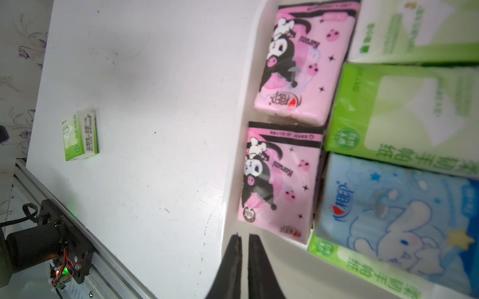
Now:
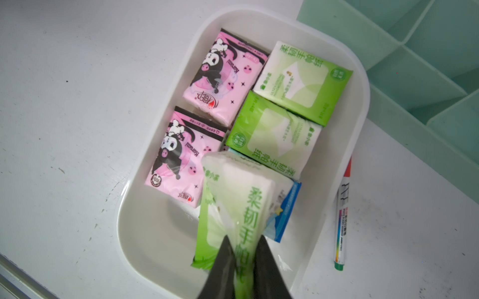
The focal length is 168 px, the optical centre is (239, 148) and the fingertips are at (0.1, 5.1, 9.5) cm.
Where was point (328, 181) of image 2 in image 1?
out of view
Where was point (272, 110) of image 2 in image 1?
[395, 76]
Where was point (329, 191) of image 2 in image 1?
out of view
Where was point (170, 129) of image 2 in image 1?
[250, 151]
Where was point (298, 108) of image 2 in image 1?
[449, 52]
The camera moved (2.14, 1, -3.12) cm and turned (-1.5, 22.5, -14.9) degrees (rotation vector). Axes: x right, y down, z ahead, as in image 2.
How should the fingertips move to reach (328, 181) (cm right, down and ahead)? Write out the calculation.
In image 1: out of view, so can't triangulate
Estimated depth ~ 14.3 cm
Right of the camera ~ 7.6 cm
Down from the camera ~ 2.6 cm
From the fingertips = (right, down, depth) - fingertips = (7.6, 2.6, 14.3) - (0.1, 5.1, 9.5) = (7.5, -2.5, 4.8) cm
Would the fingertips close on that exact spot? no
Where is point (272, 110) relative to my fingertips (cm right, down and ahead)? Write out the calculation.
In image 1: (395, 76)
Lens distortion: small
Without the rotation = (395, 76) rotated by (1.5, -22.5, 14.9) degrees = (312, 114)
Parallax in x = 312 - 272 = 40 px
Pixels from centre = 312 - 239 = 73 px
Depth = (focal length * move right - pixels from centre * move ahead) / parallax = (168 * 2.14 - 73 * (-3.12)) / 40 = (359.52 - (-227.76)) / 40 = 587.28 / 40 = 14.7 cm
Right of the camera ~ 2.9 cm
Down from the camera ~ -3.1 cm
From the fingertips = (right, down, depth) - fingertips = (2.9, -3.1, 14.7) - (0.1, 5.1, 9.5) = (2.8, -8.2, 5.2) cm
Would the fingertips close on that exact spot? no
